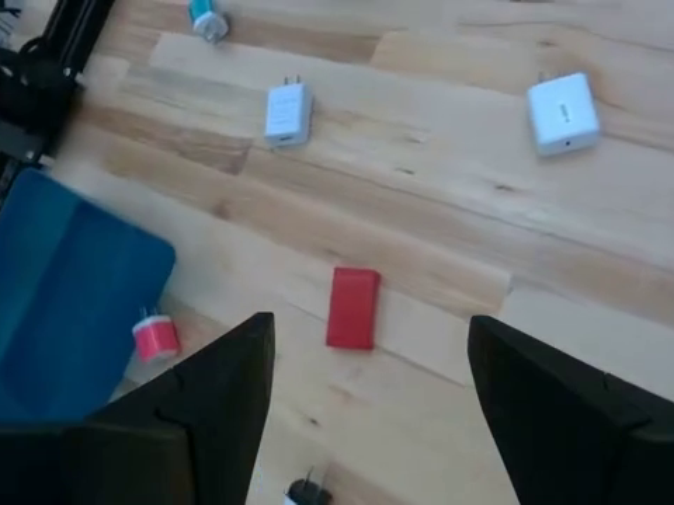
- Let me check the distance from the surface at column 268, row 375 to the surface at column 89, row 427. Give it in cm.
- 6 cm
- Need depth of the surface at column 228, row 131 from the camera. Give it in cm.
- 45 cm
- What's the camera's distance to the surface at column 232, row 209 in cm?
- 43 cm
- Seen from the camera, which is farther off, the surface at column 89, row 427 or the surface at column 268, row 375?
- the surface at column 268, row 375
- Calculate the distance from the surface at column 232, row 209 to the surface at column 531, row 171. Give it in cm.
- 26 cm
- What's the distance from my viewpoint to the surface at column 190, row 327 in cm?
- 42 cm
